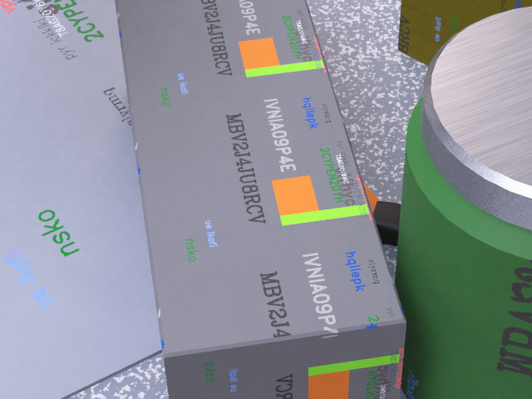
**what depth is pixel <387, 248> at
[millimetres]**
454mm

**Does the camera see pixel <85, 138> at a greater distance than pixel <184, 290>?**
yep

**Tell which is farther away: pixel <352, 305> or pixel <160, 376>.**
pixel <160, 376>

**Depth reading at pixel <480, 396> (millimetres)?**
367mm

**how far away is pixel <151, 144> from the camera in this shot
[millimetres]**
392mm

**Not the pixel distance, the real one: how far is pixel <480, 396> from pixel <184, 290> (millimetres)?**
93mm

